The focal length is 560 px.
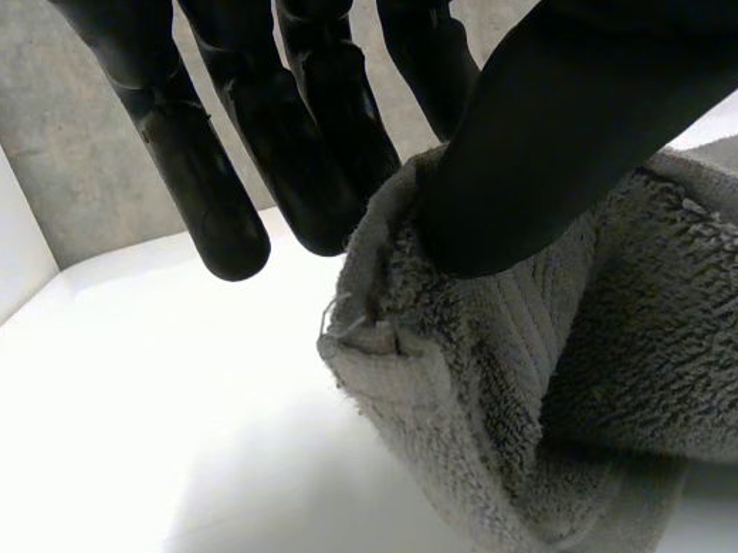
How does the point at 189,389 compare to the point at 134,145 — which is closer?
the point at 189,389

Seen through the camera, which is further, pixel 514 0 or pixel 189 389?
pixel 514 0

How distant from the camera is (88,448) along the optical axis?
0.285 m

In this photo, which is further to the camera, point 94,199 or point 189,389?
point 94,199

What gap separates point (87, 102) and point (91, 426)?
1.554 feet

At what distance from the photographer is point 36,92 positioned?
634mm

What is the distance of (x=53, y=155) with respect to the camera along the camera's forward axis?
2.159ft

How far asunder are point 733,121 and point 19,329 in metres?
0.771

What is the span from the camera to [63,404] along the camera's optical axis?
0.336 m

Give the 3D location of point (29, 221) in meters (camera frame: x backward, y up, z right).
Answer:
(-0.649, 0.063, -0.388)

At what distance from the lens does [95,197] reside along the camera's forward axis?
2.234ft

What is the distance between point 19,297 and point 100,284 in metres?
0.111

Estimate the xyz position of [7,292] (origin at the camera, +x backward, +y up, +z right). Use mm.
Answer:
(-565, -16, -357)

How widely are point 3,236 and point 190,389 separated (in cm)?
40.5

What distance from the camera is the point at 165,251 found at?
63.1 centimetres

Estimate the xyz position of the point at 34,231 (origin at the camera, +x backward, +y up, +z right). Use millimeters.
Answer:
(-653, 52, -384)

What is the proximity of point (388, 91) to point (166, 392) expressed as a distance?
497 millimetres

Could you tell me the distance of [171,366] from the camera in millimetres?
347

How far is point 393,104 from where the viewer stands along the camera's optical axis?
0.698 m

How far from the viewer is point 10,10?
0.604 metres

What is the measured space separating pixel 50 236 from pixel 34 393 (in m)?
0.386
